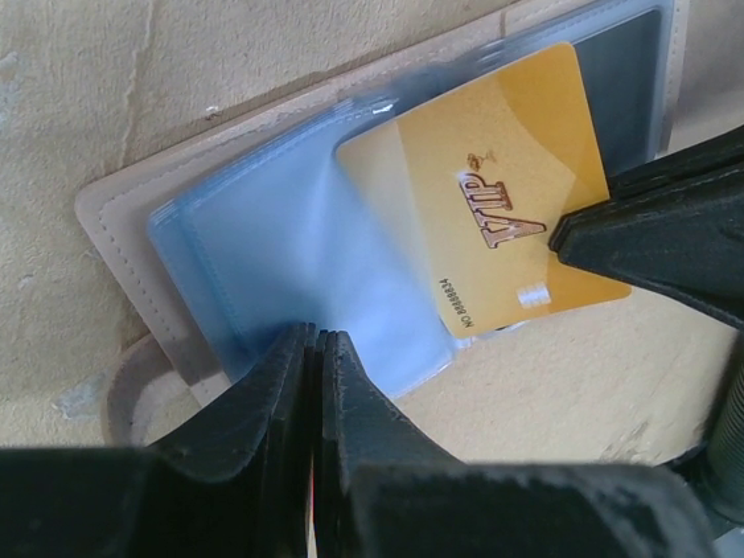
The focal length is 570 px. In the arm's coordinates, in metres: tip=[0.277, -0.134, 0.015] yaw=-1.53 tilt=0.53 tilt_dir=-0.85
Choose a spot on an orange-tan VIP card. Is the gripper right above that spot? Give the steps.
Orange-tan VIP card: at (472, 171)
Where the gripper would land: (302, 314)
Gap right in the image: about 0.039 m
Gap up in the image: about 0.041 m
Image right, in the arm's axes = (cos(yaw), sin(yaw)) = (cos(-1.53), sin(-1.53)) = (0.041, -0.999)
Image up, in the arm's axes = (-sin(yaw), cos(yaw)) = (0.999, 0.041)
Move = gap right * image right + gap up * image up = 0.039 * (0.041, -0.999) + 0.041 * (0.999, 0.041) = (0.043, -0.037) m
New position = tip + move = (0.277, -0.134) + (0.043, -0.037) = (0.320, -0.171) m
Distance to move = sqrt(0.043^2 + (-0.037)^2) = 0.057 m
Lined up (within 0.02 m)? 0.057 >= 0.02, so no
